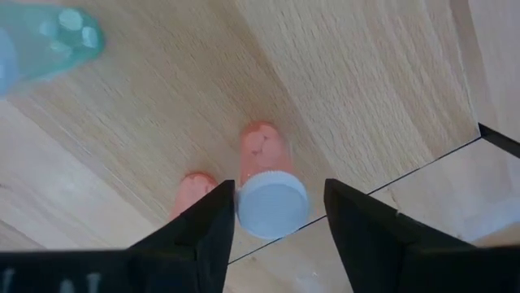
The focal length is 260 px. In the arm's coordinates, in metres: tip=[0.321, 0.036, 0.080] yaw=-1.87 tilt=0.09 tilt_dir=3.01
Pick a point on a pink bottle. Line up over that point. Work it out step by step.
Pink bottle: pixel (267, 183)
Going straight down, the gripper lands at: (284, 190)
Gap right in the picture ≈ -0.008 m
Gap up in the picture ≈ 0.012 m
Picture right, in the arm's axes = (cos(yaw), sin(yaw)) = (cos(-1.87), sin(-1.87)) = (-0.295, -0.956)
Picture up, in the arm's axes = (-sin(yaw), cos(yaw)) = (0.956, -0.295)
Move = gap right × picture right + gap up × picture up = -0.008 × (-0.295, -0.956) + 0.012 × (0.956, -0.295) = (0.014, 0.004) m
Goal = tip + move = (0.321, 0.036) + (0.014, 0.004) = (0.335, 0.040) m
Distance to move = √(0.014² + 0.004²) = 0.015 m
Lined up before the move (within 0.02 m)? 0.015 < 0.02, so yes
